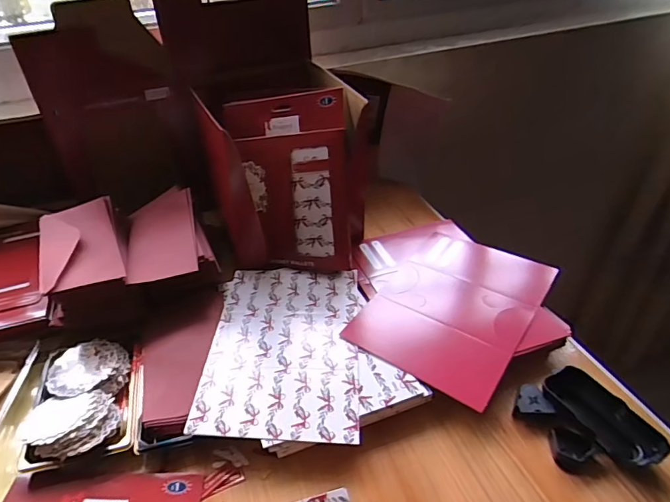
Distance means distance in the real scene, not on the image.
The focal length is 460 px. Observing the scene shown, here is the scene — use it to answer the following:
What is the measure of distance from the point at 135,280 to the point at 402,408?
357 millimetres

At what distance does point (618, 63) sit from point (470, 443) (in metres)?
1.143

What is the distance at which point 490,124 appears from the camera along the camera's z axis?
5.555ft

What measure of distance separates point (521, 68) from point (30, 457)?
1.570 meters

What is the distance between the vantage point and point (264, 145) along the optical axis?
0.627 metres

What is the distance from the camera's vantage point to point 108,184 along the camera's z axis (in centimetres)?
74.1

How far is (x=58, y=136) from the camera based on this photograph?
2.235 feet

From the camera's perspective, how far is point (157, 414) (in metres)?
0.479

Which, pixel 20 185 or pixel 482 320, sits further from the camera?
pixel 20 185

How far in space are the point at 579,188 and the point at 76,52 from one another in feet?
4.381

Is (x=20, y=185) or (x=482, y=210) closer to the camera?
(x=20, y=185)

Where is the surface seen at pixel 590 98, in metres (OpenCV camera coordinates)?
(0.687, -0.413, 1.307)

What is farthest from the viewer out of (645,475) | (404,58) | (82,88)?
(404,58)

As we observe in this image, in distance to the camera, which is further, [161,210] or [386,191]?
[386,191]

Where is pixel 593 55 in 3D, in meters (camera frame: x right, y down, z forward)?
(0.673, -0.513, 1.265)

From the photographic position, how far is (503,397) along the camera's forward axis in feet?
1.672

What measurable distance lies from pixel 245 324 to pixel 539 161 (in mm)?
1284

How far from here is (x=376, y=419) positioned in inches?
19.03

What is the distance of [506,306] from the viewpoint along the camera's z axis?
0.581m

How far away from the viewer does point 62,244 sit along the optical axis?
1.860 feet

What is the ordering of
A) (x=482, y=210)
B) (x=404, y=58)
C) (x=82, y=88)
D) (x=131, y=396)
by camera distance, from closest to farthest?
(x=131, y=396) < (x=82, y=88) < (x=404, y=58) < (x=482, y=210)

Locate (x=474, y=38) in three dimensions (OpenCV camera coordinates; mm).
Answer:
(284, -437, 970)

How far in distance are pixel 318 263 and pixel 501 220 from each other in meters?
1.334
